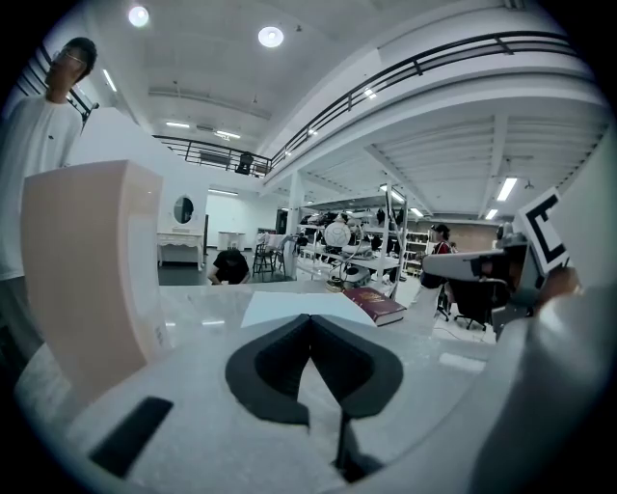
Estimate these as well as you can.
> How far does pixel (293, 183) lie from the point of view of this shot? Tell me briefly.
3.11m or so.
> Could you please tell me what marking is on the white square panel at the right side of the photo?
A bold black angular marking
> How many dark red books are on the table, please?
Just one
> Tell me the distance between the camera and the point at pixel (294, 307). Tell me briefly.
About 0.39m.
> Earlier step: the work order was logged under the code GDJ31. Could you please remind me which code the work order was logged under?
The work order was logged under the code GDJ31.
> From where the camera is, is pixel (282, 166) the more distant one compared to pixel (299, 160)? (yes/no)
yes
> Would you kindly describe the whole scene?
A black gripper reaches over a pale, glossy tabletop in a large, bright indoor space with a railed upper level. A dark red book, a light blue sheet and a tall pale pink object are on the table. People, shelves and furniture can be seen around and behind it.
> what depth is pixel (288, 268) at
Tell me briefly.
It's 3.06m away.
